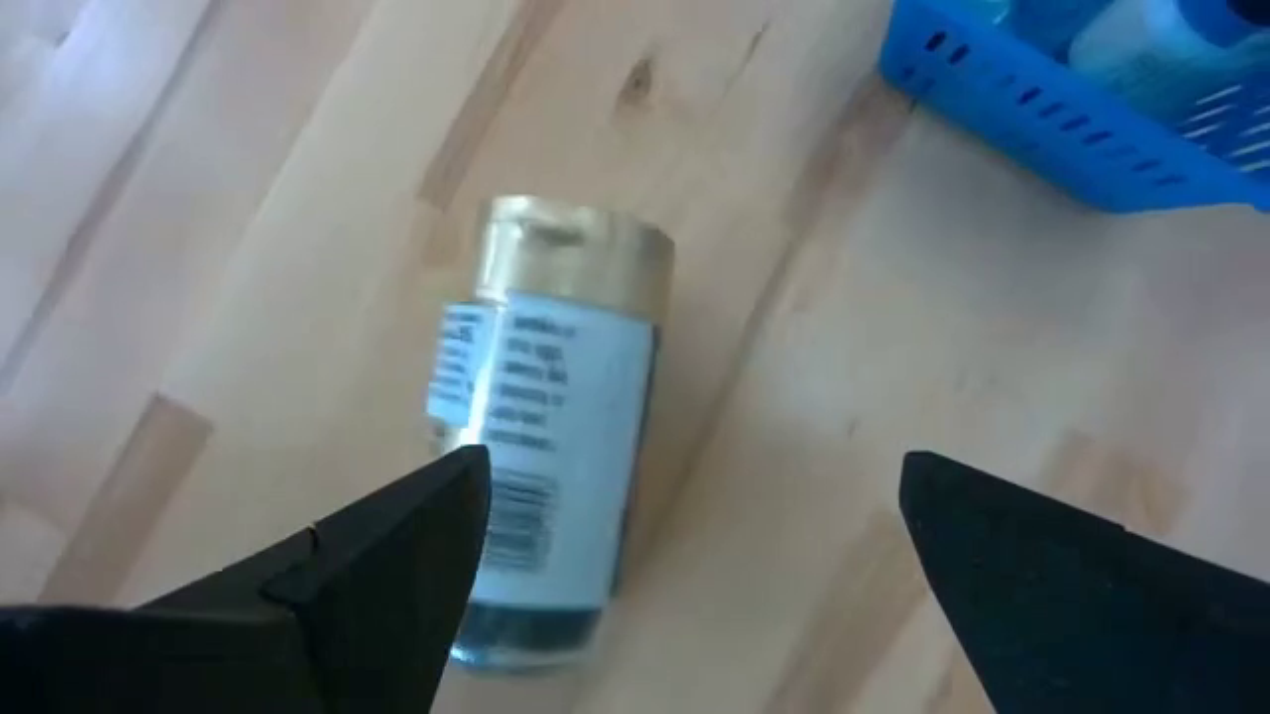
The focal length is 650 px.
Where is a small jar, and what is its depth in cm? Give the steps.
Pixel: (540, 385)
Opposite edges: (487, 666), (574, 206)
Span in the image = √((574 − 487)² + (666 − 206)²) = 468 px
Actual span ≈ 10.8 cm
Depth = focal length × actual span / span in the image = 650 × 10.8 / 468 = 15.0 cm
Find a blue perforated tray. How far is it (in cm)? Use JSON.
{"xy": [1136, 165], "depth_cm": 16.8}
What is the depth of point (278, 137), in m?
0.212
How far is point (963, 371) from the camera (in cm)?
20.3
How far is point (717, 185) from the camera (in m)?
0.208
